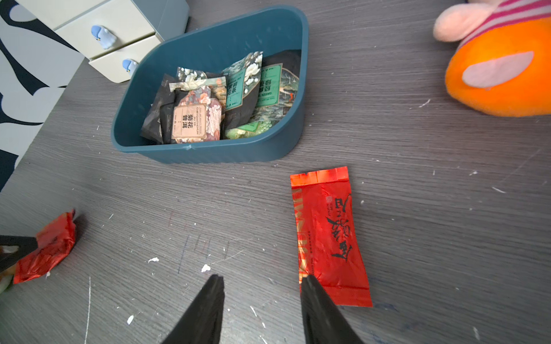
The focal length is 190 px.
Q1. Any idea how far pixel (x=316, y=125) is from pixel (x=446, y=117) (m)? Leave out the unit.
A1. 0.117

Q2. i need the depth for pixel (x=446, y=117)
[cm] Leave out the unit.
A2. 17.7

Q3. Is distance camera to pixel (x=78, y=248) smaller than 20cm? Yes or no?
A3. no

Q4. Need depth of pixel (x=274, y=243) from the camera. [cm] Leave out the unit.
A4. 19.2

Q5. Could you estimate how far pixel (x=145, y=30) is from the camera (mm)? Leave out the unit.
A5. 315

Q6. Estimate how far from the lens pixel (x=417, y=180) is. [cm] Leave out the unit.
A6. 16.9

